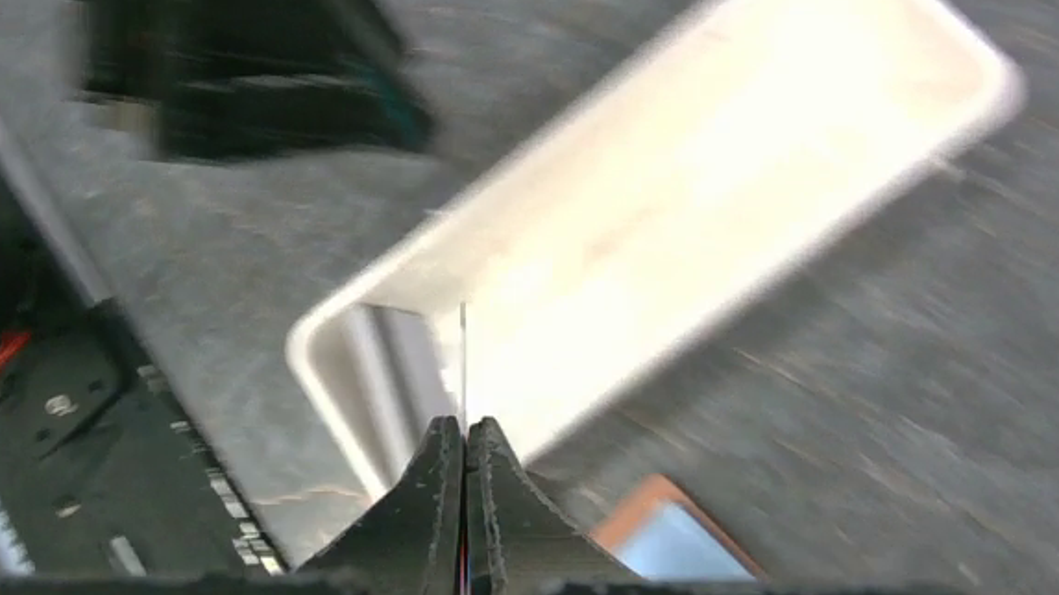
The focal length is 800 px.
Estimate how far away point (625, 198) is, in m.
0.360
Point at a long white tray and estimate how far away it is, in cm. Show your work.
Location: (819, 82)
Edge pixels: (570, 109), (722, 321)
Apparent size = √((722 − 570)² + (321 − 109)²) = 261 px
Real size ≈ 11.1 cm
Depth = focal length × real size / apparent size = 800 × 11.1 / 261 = 34.0 cm
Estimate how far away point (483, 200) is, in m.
0.315
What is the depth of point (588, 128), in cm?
31.3
